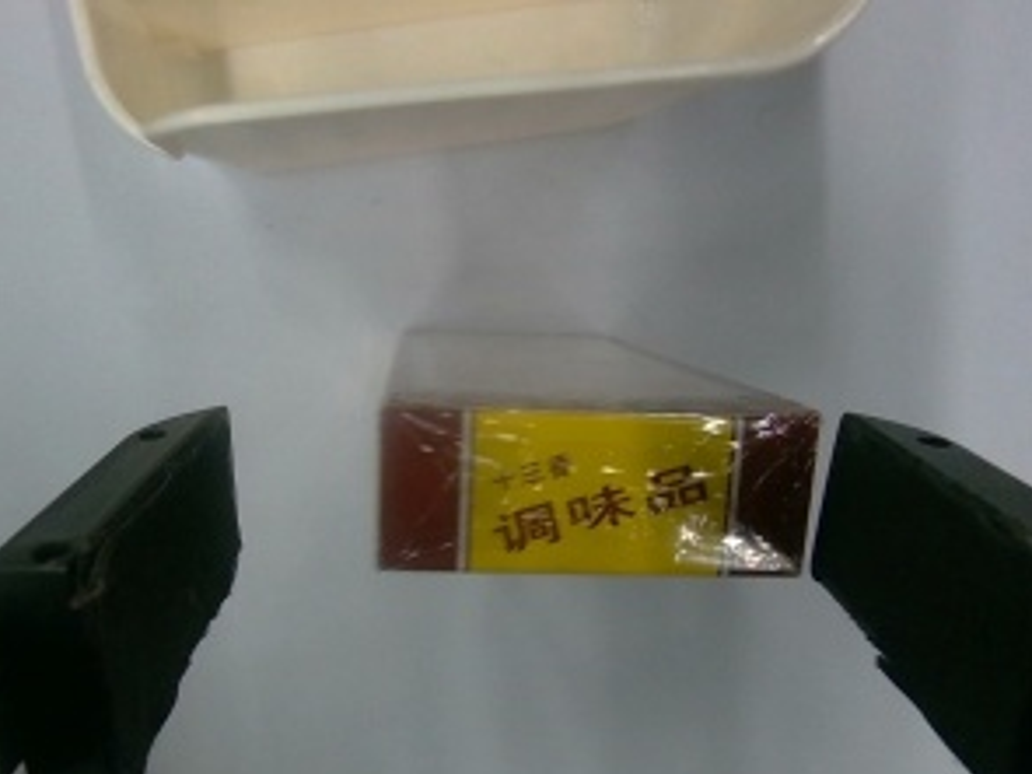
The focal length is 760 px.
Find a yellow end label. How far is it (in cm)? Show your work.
Position in the image: (596, 499)
Edges: (471, 489), (726, 498)
Apparent size = sqrt((726 - 471)**2 + (498 - 489)**2) = 255 px
Actual size ~ 3.2 cm
Depth = focal length * actual size / apparent size = 760 * 3.2 / 255 = 9.5 cm
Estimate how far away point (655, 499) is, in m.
0.101
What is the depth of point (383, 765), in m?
0.240
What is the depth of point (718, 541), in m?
0.096
